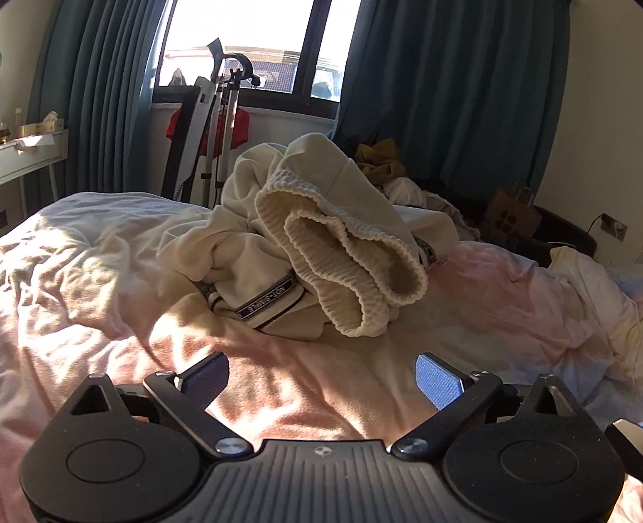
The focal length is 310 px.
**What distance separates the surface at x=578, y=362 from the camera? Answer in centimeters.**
Approx. 32.5 cm.

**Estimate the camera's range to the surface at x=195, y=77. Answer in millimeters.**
Approx. 1342 mm.

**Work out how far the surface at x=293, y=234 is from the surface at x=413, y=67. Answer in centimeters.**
Approx. 145.2 cm.

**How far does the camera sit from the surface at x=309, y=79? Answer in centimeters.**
Approx. 143.7 cm.

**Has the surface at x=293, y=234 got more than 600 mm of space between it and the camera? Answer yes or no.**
No.

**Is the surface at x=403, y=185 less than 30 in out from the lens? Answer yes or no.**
No.

